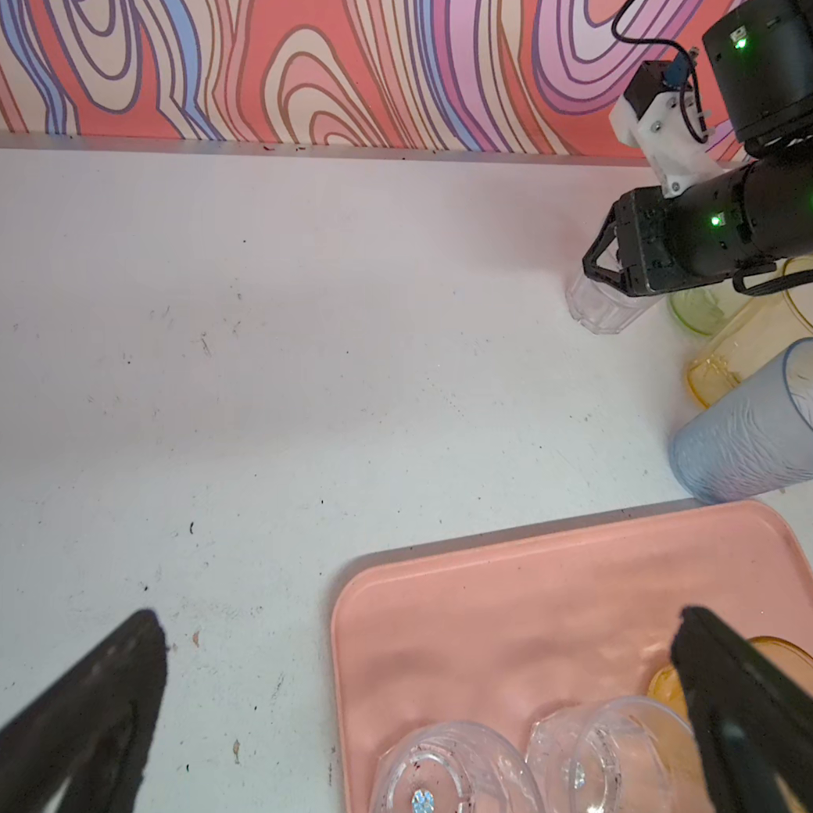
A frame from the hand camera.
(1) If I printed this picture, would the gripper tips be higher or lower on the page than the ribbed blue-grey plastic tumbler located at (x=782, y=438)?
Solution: Lower
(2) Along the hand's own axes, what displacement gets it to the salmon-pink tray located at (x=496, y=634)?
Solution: Right: 2.1 inches, down: 9.5 inches and forward: 6.9 inches
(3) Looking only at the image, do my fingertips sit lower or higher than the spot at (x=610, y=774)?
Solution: Higher
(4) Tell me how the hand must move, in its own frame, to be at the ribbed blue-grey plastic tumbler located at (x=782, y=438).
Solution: Right: 9.5 inches, down: 4.8 inches and forward: 8.7 inches
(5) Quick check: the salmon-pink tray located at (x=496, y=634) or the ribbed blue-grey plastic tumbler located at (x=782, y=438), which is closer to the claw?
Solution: The salmon-pink tray
